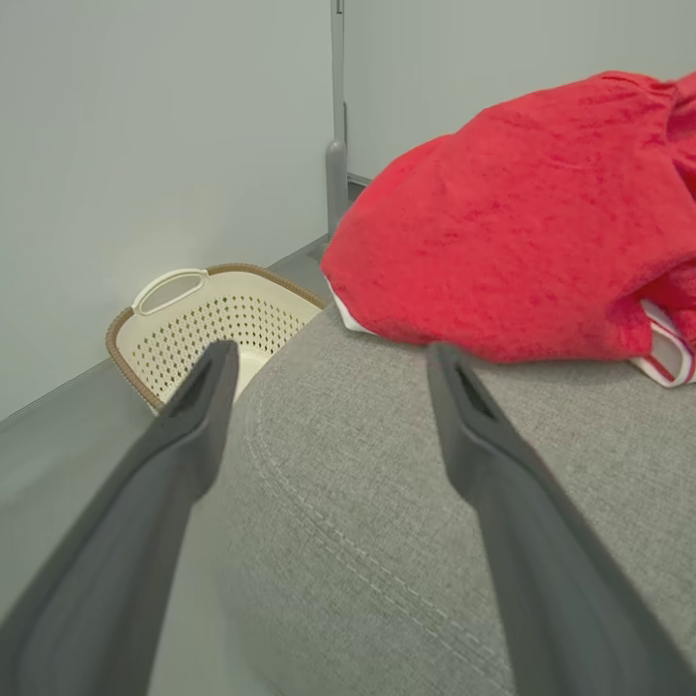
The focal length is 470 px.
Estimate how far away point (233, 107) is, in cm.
61.3
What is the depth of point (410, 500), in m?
0.196
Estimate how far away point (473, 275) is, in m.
0.227
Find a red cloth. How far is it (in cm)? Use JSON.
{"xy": [608, 196], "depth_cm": 20.7}
